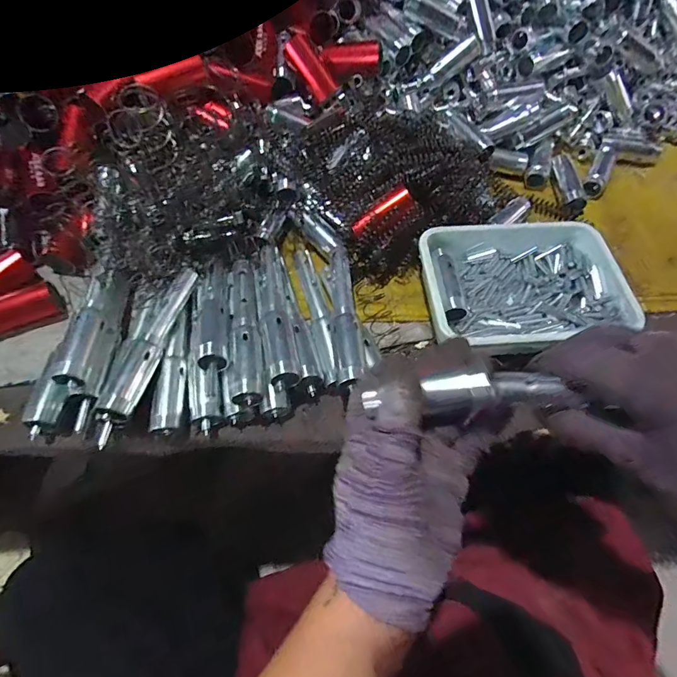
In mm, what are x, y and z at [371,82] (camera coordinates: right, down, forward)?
(37, -288, 466)

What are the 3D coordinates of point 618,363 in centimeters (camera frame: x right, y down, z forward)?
(12.9, 1.2, 19.2)

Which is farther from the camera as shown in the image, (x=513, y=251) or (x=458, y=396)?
(x=513, y=251)

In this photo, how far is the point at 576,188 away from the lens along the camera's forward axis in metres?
0.452

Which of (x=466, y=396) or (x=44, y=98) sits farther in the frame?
(x=44, y=98)

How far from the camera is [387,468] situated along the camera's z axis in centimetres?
20.4

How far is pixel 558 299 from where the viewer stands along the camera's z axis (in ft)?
1.253

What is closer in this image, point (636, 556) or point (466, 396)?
point (466, 396)

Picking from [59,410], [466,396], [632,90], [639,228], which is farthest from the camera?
[632,90]

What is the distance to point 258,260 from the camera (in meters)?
0.385

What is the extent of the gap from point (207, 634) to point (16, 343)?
327 millimetres

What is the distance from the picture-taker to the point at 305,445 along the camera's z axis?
330 millimetres

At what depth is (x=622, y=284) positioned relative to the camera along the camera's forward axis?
36.0cm

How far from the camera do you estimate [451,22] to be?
447 mm

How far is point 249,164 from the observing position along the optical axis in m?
0.413

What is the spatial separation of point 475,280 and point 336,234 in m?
0.142

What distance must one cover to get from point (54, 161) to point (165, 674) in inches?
18.19

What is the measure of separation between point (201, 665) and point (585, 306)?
47.0 centimetres

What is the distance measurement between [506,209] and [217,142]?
30.1 cm

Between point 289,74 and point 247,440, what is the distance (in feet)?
1.230

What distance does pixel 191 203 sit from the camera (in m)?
0.403

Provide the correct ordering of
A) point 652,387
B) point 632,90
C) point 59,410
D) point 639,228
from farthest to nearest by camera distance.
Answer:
point 632,90
point 639,228
point 59,410
point 652,387

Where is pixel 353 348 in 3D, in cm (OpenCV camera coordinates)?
(1.2, 0.8, 32.3)
